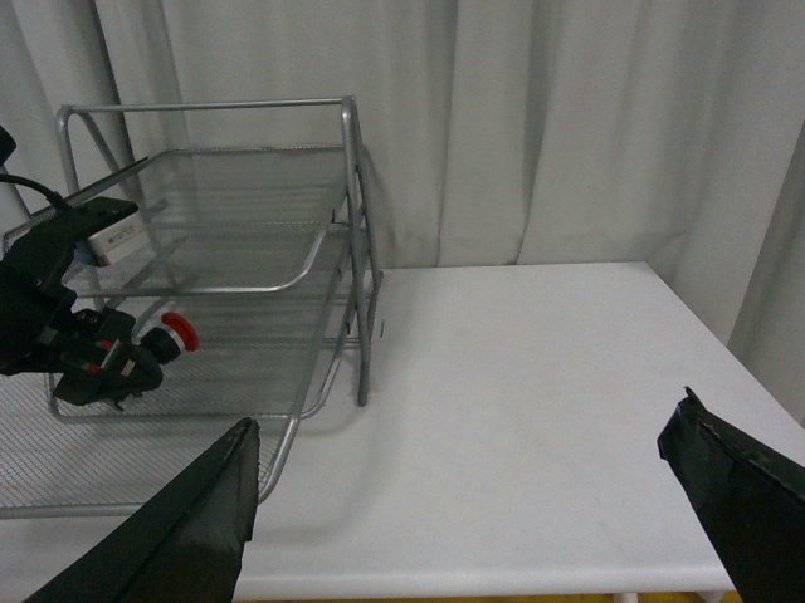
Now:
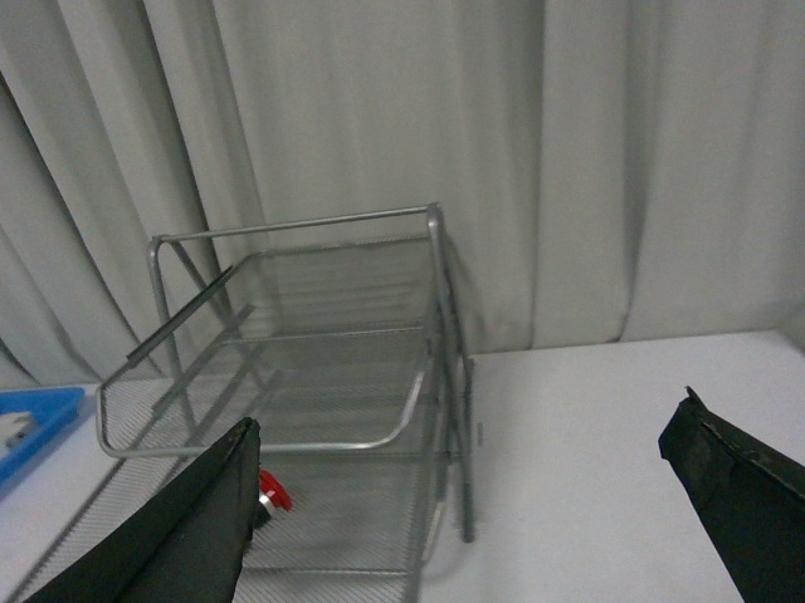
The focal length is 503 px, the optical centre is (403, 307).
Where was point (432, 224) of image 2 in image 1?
[345, 115]
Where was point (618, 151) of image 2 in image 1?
[522, 78]
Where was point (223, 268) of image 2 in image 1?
[137, 158]
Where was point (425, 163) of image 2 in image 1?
[347, 71]
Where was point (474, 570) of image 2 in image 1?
[364, 427]
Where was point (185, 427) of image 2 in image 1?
[92, 291]
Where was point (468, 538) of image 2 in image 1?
[361, 403]
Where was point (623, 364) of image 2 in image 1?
[515, 281]
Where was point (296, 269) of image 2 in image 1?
[214, 168]
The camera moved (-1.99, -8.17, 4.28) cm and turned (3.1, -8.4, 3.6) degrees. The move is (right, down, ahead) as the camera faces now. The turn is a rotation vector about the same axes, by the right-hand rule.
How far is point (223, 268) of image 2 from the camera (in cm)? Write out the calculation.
In image 1: (137, 158)
Lens distortion: small
Corrected for the turn = (137, 158) rotated by (-3.1, 8.4, -3.6) degrees = (221, 209)
Shift in y = 209 − 268 = -59 px
Pixels from centre = 209 − 307 = -98 px
Depth = (focal length × move down − pixels from centre × move ahead) / shift = (503 × (-8.17) − (-98) × 4.28) / (-59) = (-4109.51 − (-419.44)) / (-59) = -3690.07 / (-59) = 62.5 cm
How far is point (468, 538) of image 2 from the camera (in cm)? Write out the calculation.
In image 1: (361, 403)
Lens distortion: small
Corrected for the turn = (361, 403) rotated by (-3.1, 8.4, -3.6) degrees = (442, 432)
Shift in y = 432 − 538 = -106 px
Pixels from centre = 432 − 307 = 125 px
Depth = (focal length × move down − pixels from centre × move ahead) / shift = (503 × (-8.17) − 125 × 4.28) / (-106) = (-4109.51 − 535) / (-106) = -4644.51 / (-106) = 43.8 cm
